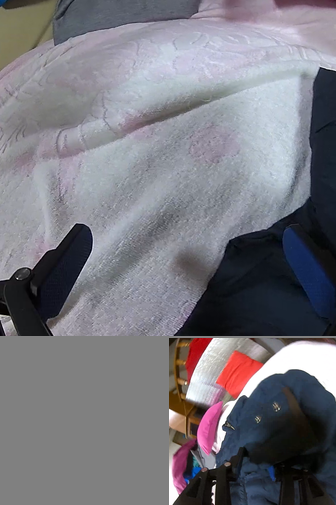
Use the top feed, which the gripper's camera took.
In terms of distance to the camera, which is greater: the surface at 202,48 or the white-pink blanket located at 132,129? The surface at 202,48
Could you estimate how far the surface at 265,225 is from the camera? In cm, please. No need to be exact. 14cm
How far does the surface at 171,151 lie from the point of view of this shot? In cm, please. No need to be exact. 18cm
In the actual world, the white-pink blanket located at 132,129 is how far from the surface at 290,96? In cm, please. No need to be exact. 16cm
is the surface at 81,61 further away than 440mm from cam No
